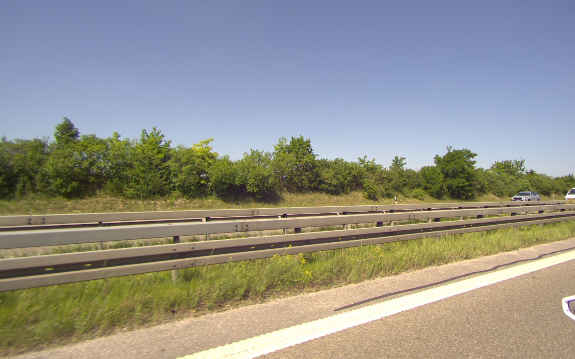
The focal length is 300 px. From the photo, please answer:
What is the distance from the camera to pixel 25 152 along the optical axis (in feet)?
83.0

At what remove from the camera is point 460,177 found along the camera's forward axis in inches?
2010

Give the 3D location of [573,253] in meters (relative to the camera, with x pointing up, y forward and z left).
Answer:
(-1.58, 6.58, -6.40)

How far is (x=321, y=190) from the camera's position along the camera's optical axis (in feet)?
131

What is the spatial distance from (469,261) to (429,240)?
79 centimetres

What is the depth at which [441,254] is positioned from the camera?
19.1ft

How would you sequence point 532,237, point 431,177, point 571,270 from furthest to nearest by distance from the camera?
1. point 431,177
2. point 532,237
3. point 571,270

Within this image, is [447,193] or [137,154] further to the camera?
[447,193]

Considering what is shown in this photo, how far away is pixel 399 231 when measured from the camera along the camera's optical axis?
601 centimetres

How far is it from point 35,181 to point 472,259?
30341 millimetres

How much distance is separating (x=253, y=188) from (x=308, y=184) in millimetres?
8437

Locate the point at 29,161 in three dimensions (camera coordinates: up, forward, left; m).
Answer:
(1.42, 24.12, 20.86)

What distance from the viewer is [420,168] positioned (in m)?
51.2

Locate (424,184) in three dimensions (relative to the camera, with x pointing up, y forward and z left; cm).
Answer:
(-79, 5266, -2446)

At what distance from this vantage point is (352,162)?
44.4 meters

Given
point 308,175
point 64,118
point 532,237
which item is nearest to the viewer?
point 532,237

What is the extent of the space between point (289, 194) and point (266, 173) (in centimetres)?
479

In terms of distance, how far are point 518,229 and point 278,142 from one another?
3319 centimetres

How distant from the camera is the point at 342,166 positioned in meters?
43.6

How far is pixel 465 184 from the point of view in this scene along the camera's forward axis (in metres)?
52.9

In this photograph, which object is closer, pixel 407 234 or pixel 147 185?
pixel 407 234

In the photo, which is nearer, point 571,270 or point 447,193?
point 571,270

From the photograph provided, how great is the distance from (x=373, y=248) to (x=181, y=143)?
29798 mm
